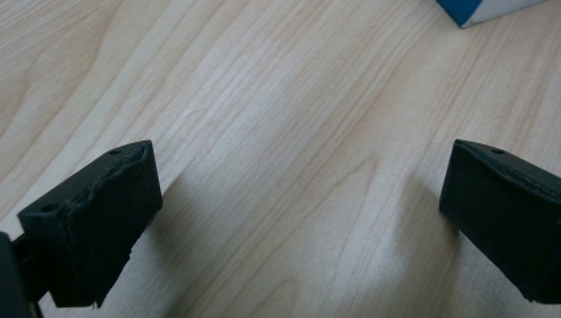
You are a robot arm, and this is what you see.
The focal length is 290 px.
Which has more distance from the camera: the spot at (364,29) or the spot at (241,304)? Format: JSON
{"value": "spot at (364,29)"}
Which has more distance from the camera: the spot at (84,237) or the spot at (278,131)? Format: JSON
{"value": "spot at (278,131)"}
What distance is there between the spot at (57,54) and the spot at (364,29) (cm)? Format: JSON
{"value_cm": 12.9}
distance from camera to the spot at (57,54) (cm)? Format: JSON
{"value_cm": 11.7}
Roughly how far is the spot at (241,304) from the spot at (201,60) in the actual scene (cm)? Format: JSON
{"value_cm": 9.2}
